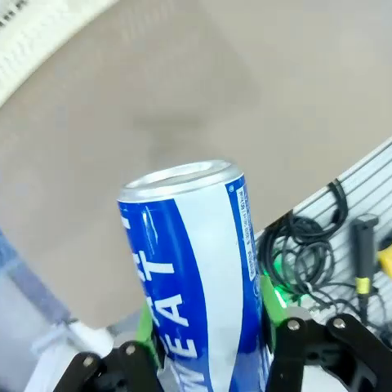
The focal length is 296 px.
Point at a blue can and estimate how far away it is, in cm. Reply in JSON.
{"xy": [191, 270], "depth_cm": 9.9}
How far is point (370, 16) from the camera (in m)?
0.312
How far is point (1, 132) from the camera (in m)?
0.311
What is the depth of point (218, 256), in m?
0.100
